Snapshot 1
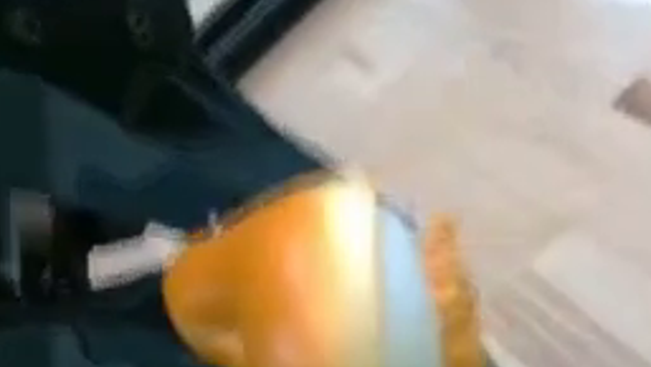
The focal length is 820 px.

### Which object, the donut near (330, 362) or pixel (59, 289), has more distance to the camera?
Pixel (59, 289).

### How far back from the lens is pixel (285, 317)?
About 0.080 metres.

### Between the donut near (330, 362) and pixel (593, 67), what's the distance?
About 0.298 metres.

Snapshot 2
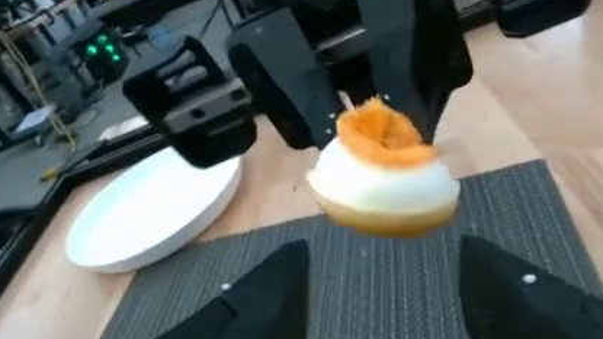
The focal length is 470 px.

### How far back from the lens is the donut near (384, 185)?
About 0.102 metres.

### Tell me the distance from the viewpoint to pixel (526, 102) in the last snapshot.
About 0.393 metres.

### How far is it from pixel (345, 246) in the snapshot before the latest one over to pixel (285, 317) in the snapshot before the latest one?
About 0.009 metres.

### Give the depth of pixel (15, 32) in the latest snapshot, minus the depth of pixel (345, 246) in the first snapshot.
4.048 metres.

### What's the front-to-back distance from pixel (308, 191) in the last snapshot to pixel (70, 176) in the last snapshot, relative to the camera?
About 0.239 metres.

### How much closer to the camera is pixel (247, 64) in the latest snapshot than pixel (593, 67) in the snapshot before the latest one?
0.178 metres.

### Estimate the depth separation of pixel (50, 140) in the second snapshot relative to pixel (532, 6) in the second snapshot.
About 3.831 metres.

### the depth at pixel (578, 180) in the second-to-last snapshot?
About 0.314 metres.

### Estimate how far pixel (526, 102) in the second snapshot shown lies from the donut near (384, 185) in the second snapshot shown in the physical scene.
About 0.346 metres.

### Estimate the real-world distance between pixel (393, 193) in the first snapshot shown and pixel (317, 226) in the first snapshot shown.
About 0.288 metres.

